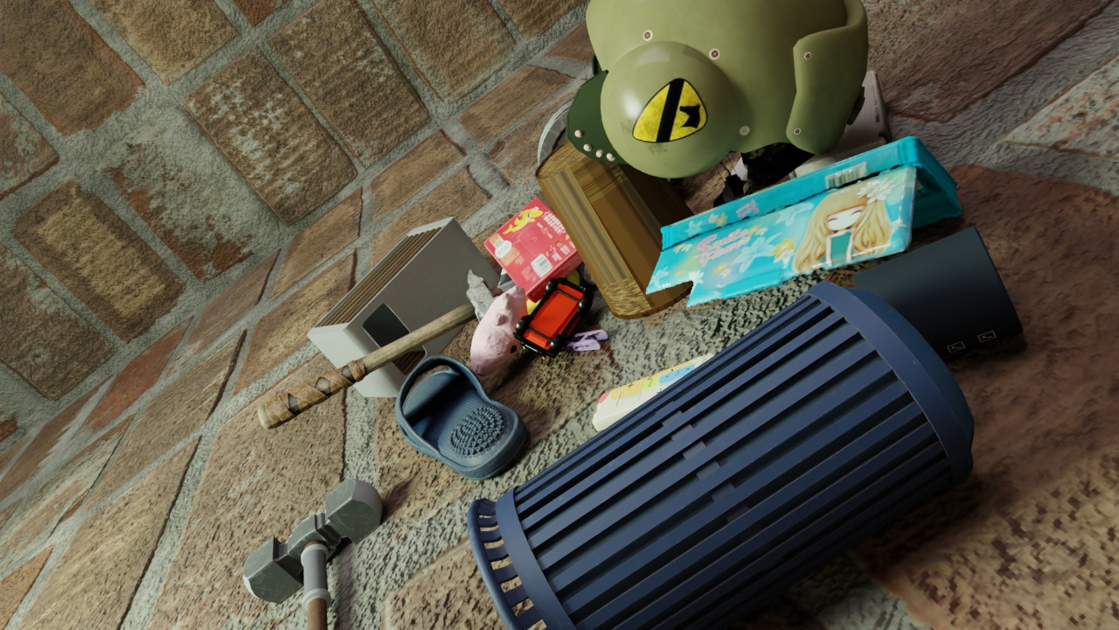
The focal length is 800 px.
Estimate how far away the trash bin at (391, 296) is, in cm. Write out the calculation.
Endpoints: (333, 366), (468, 235)
Physical size ≈ 25.5 cm
Apparent size = √((468 − 333)² + (366 − 235)²) = 188 px
Distance from the camera = focal length × physical size ÷ apparent size = 800 × 25.5 ÷ 188 = 108.5 cm
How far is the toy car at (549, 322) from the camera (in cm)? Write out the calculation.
Endpoints: (585, 284), (535, 352)
Physical size ≈ 8.9 cm
Apparent size = √((585 − 535)² + (352 − 284)²) = 84 px
Distance from the camera = focal length × physical size ÷ apparent size = 800 × 8.9 ÷ 84 = 84.8 cm
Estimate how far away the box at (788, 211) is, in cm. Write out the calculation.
Endpoints: (646, 290), (953, 179)
Physical size ≈ 26.0 cm
Apparent size = √((953 − 646)² + (290 − 179)²) = 326 px
Distance from the camera = focal length × physical size ÷ apparent size = 800 × 26.0 ÷ 326 = 63.8 cm
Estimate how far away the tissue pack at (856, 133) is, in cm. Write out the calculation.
Endpoints: (874, 71), (793, 177)
Physical size ≈ 13.3 cm
Apparent size = √((874 − 793)² + (177 − 71)²) = 133 px
Distance from the camera = focal length × physical size ÷ apparent size = 800 × 13.3 ÷ 133 = 80.0 cm
